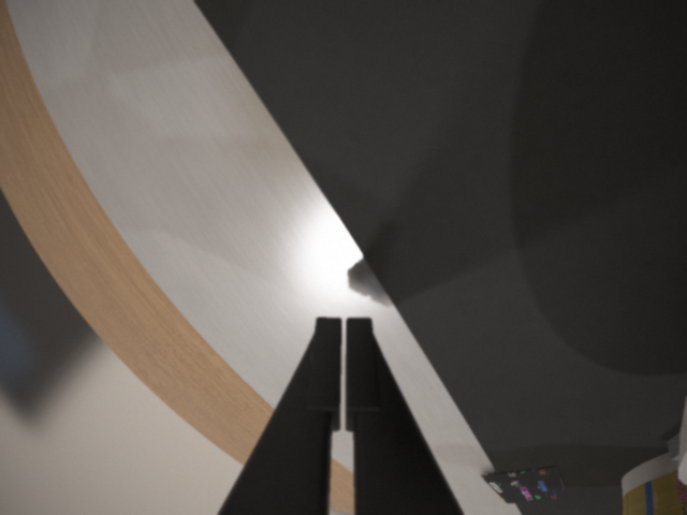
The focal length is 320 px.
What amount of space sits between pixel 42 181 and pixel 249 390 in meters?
2.318

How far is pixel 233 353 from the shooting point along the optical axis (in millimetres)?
175

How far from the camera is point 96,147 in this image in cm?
12.0

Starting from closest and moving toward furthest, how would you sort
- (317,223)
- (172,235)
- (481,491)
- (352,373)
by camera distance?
1. (352,373)
2. (317,223)
3. (172,235)
4. (481,491)

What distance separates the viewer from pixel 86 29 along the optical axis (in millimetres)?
83

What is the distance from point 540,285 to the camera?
8.5 centimetres

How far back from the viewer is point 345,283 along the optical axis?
0.372 ft

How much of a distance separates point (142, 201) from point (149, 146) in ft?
0.103

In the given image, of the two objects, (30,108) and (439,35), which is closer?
(439,35)

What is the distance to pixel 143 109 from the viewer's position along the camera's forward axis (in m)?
0.099

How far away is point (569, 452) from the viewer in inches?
5.12

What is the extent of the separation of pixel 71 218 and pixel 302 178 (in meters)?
2.621

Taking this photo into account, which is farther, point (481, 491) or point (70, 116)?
point (481, 491)

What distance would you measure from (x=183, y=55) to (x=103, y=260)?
246.4cm

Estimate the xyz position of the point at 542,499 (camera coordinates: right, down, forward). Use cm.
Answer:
(16.3, 19.8, 17.8)

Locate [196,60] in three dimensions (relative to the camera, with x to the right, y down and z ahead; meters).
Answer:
(-0.046, -0.062, 0.082)

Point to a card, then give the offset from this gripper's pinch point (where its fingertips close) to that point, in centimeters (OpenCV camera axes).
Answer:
(527,485), offset (13.2, 13.9, 5.8)

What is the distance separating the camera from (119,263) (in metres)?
1.803
